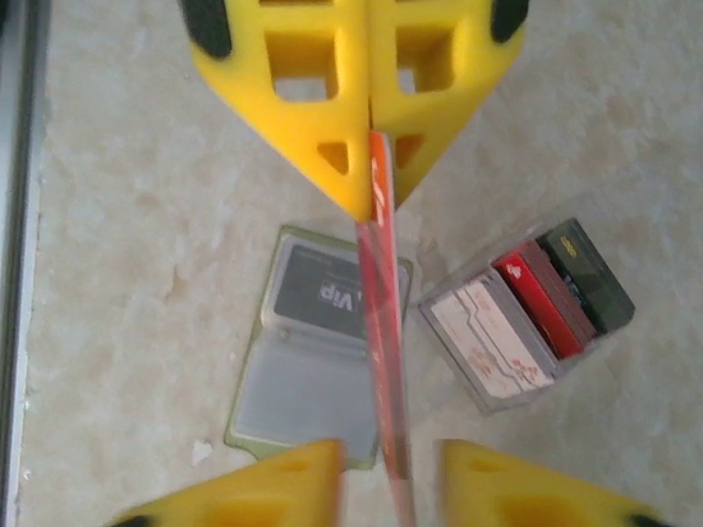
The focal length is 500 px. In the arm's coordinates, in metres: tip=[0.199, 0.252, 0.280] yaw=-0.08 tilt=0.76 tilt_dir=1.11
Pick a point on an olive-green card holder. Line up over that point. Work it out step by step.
Olive-green card holder: pixel (306, 348)
Going straight down, the gripper lands at: (257, 419)
Offset right in the image ≈ 0.030 m
Offset up in the image ≈ 0.048 m
Image right, in the arm's axes = (cos(yaw), sin(yaw)) = (cos(-0.08), sin(-0.08)) = (0.997, -0.080)
Image up, in the arm's axes = (-sin(yaw), cos(yaw)) = (0.080, 0.997)
Move = offset right * image right + offset up * image up = 0.030 * (0.997, -0.080) + 0.048 * (0.080, 0.997) = (0.034, 0.045) m
New position = tip + move = (0.199, 0.252) + (0.034, 0.045) = (0.233, 0.297) m
Distance to move = sqrt(0.034^2 + 0.045^2) = 0.056 m
Lined up before the move (within 0.02 m)? 0.056 >= 0.02, so no
